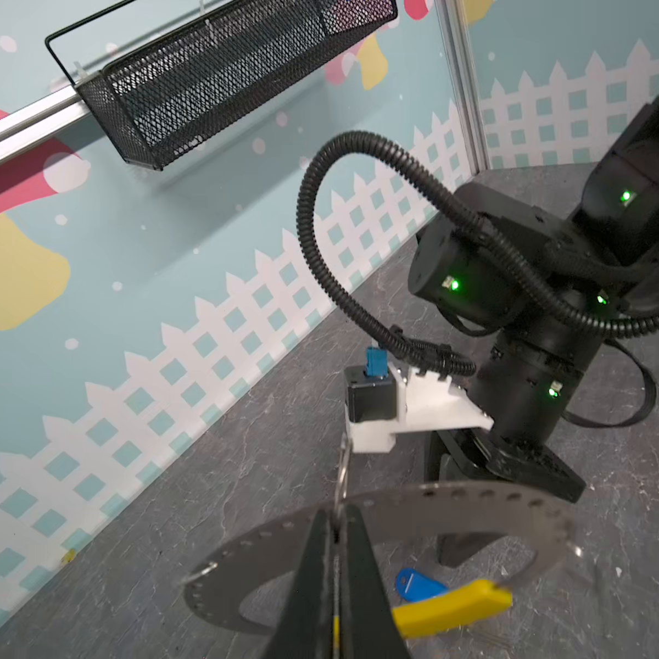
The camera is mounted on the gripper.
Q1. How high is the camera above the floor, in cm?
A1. 34.5 cm.

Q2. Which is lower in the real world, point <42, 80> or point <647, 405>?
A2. Point <647, 405>.

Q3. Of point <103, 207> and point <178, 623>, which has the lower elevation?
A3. Point <178, 623>.

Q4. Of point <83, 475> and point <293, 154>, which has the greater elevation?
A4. Point <293, 154>.

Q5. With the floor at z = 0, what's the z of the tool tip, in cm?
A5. 25.8 cm.

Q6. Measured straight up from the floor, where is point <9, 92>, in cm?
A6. 45.0 cm.

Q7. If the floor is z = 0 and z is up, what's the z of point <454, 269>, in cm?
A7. 22.9 cm.

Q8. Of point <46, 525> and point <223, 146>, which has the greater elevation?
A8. Point <223, 146>.

